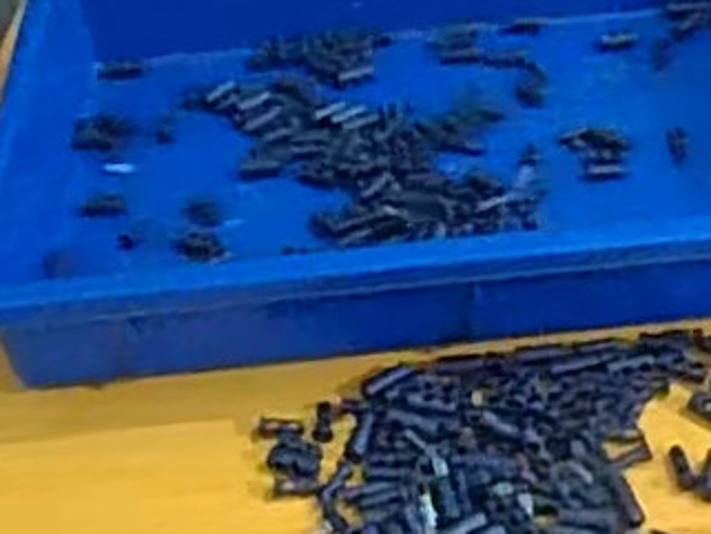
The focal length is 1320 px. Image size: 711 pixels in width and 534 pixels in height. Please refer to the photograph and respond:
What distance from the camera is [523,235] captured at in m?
0.53

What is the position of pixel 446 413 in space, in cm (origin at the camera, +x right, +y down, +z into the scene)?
(3.3, 5.2, 48.0)

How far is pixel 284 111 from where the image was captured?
2.021ft

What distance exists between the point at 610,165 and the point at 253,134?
0.16 m

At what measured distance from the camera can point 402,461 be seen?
46.7 cm

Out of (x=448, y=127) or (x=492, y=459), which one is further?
(x=448, y=127)

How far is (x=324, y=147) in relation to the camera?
1.955 feet

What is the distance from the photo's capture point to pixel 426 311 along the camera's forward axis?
0.51 m

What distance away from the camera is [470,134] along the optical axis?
600 mm

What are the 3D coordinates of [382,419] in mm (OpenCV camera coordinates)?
(10, 54, 480)

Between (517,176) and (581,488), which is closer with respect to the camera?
(581,488)

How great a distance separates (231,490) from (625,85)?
27.9 cm

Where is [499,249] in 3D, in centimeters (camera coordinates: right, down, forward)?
(5.8, -0.7, 52.8)

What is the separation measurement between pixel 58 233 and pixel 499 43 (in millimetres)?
236

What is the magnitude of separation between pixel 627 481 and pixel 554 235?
11.8 centimetres

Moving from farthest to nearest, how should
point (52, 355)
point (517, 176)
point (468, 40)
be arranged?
point (468, 40), point (517, 176), point (52, 355)

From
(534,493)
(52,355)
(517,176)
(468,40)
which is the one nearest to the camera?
(534,493)

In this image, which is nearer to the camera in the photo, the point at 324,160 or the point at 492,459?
the point at 492,459

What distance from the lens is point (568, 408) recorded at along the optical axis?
478 mm

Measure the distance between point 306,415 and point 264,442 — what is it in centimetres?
1.8

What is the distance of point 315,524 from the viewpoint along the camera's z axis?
18.07 inches

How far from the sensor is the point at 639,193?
558 mm

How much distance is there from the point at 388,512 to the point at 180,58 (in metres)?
0.30
